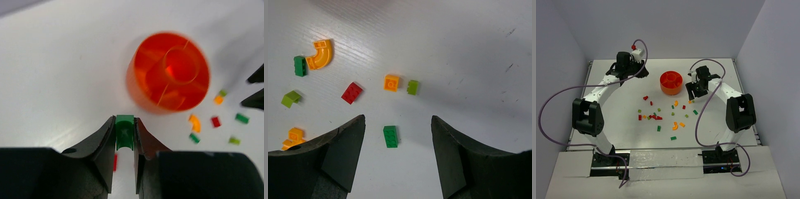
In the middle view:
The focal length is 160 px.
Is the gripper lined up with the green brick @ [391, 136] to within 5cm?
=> no
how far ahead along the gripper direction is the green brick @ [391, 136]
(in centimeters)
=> around 2cm
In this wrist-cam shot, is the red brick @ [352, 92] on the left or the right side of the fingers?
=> left
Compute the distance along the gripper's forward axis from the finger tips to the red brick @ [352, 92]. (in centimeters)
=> around 5cm
